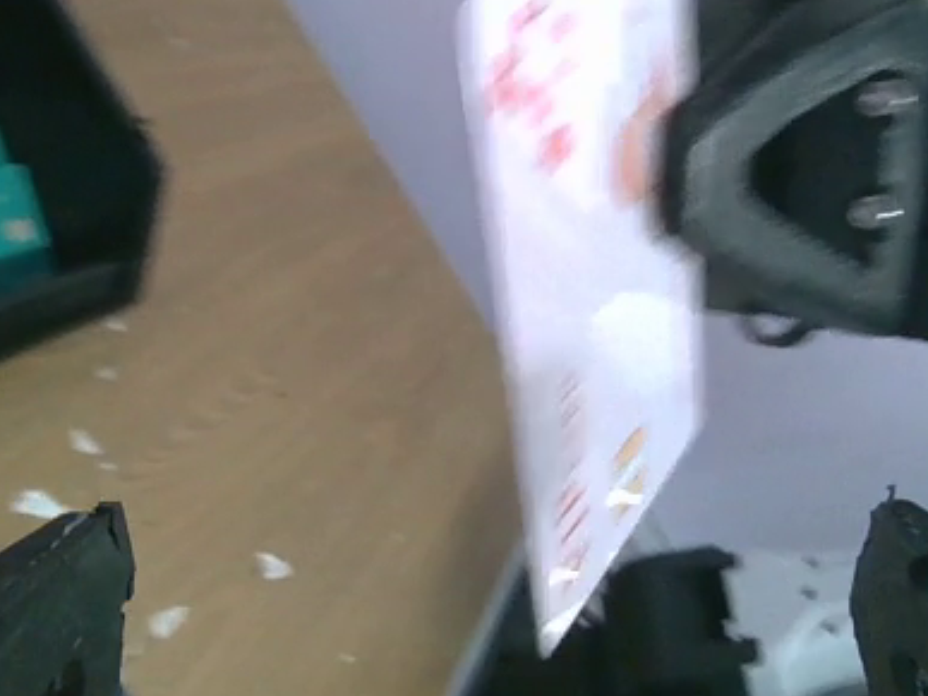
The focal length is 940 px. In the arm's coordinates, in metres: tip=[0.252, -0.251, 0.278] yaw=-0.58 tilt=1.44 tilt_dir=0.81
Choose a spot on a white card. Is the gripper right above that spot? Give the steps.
White card: at (571, 46)
Spot straight below the gripper: below the picture
Offset right in the picture ≈ -0.021 m
Offset up in the picture ≈ 0.043 m
Picture right, in the arm's axes = (cos(yaw), sin(yaw)) = (cos(-0.58), sin(-0.58)) = (0.836, -0.548)
Picture up, in the arm's axes = (-sin(yaw), cos(yaw)) = (0.548, 0.836)
Move = offset right × picture right + offset up × picture up = -0.021 × (0.836, -0.548) + 0.043 × (0.548, 0.836) = (0.006, 0.047) m
New position = tip + move = (0.252, -0.251) + (0.006, 0.047) = (0.258, -0.204) m
Distance to move = √(0.006² + 0.047²) = 0.047 m
Lined up (within 0.02 m)? 0.047 ≥ 0.02, so no
